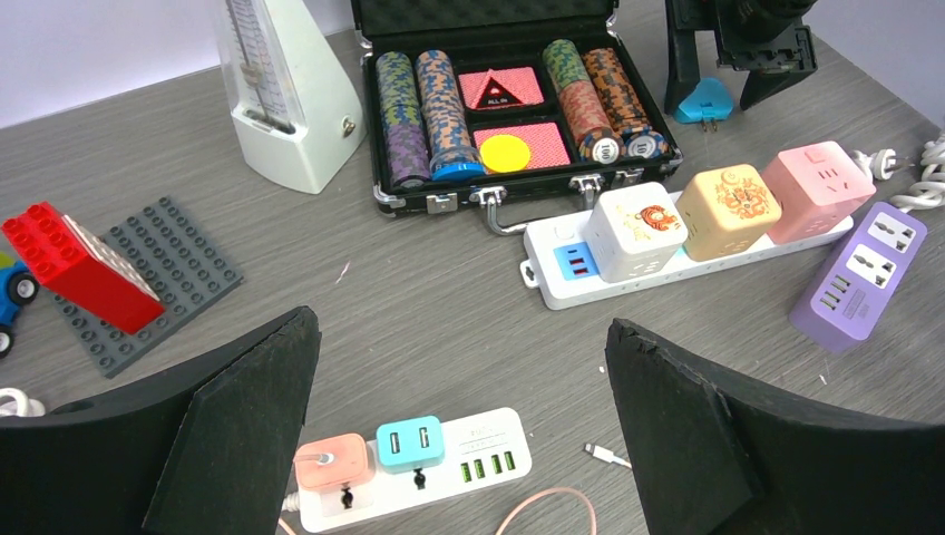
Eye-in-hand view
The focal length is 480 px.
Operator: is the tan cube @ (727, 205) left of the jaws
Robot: no
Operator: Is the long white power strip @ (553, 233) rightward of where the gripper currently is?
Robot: yes
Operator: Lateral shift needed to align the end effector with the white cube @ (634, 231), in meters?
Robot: I'd say 0.125 m to the right.
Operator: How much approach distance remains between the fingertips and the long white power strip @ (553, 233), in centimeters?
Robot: Around 21.6 cm forward.
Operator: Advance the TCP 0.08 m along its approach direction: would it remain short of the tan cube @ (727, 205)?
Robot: yes
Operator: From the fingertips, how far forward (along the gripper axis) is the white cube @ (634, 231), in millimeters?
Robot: Roughly 171 mm ahead of the tips.
